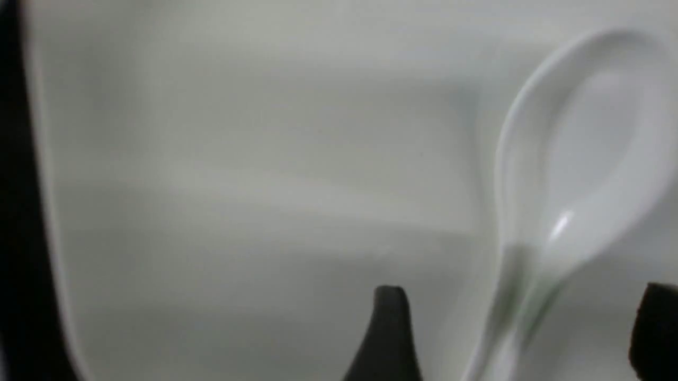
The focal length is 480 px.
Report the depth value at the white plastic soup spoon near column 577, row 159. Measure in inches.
6.3
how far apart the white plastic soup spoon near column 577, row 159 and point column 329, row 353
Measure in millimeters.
110
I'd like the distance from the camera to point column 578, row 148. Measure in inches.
6.2
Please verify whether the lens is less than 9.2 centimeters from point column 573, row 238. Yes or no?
no
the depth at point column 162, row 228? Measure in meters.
0.169
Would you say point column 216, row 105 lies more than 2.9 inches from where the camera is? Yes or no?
yes
